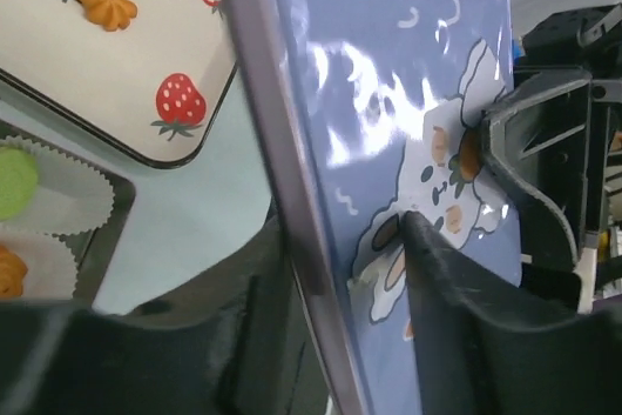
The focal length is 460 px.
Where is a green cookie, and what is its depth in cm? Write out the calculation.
Pixel: (6, 178)
Edges: (6, 147), (6, 219)
Size in pixels = 219 - 147 = 72 px
True size ~ 4.5 cm
Distance = focal length * true size / size in pixels = 460 * 4.5 / 72 = 28.8 cm
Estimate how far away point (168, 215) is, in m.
0.39
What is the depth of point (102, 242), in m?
0.32
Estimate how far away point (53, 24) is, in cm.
33.8
